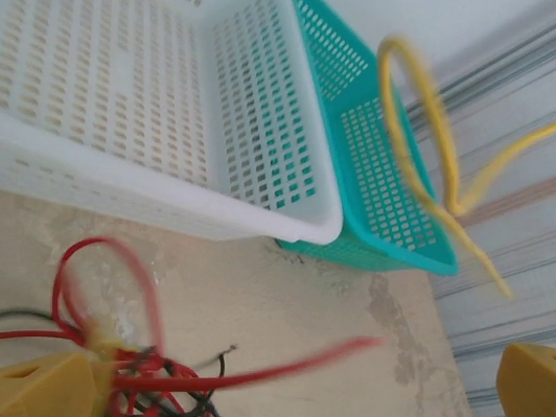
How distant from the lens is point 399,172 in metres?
0.578

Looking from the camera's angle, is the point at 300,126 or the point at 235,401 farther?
the point at 300,126

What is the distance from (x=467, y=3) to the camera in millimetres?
687

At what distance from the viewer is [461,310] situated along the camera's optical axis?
2.369 ft

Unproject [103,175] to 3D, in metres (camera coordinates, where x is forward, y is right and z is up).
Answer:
(0.172, -0.073, 0.014)

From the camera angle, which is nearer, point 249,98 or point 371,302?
point 249,98

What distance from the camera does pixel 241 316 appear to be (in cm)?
34.2

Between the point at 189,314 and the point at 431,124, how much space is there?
0.689 meters

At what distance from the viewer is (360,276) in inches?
20.62

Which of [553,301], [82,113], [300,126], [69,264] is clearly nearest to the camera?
[69,264]

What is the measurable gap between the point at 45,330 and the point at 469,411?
0.624 meters

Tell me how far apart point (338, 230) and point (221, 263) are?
0.108 m

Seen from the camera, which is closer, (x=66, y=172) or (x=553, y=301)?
(x=66, y=172)

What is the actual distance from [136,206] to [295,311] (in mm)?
204

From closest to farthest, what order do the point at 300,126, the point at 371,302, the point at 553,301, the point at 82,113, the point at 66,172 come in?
1. the point at 66,172
2. the point at 82,113
3. the point at 300,126
4. the point at 371,302
5. the point at 553,301

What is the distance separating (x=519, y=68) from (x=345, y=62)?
37.3cm

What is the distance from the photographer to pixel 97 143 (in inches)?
11.68

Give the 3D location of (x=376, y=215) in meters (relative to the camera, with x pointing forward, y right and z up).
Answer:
(0.574, 0.140, -0.010)

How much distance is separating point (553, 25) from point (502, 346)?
0.564m

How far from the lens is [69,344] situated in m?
0.234

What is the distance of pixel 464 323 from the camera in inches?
28.15

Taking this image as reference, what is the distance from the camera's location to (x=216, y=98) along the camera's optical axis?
418mm

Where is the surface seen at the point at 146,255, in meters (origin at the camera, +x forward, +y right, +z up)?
(0.297, -0.095, -0.034)
